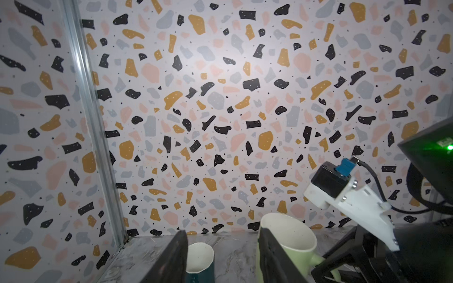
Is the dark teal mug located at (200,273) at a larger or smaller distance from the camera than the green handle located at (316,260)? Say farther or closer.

farther

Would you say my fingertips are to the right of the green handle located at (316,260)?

no

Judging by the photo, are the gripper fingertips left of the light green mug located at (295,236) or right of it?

left

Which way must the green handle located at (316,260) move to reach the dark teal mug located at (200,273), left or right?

left

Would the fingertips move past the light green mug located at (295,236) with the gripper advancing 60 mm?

no

